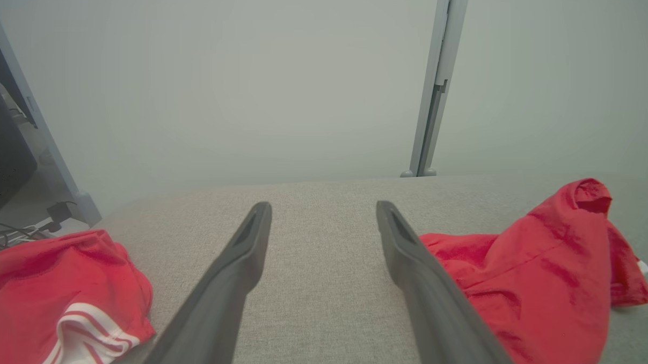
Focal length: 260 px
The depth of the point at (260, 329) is 23.6 cm.
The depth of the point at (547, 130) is 78.0 cm.
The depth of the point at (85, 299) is 19.7 cm.
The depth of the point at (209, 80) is 63.9 cm.
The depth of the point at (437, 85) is 71.4 cm.
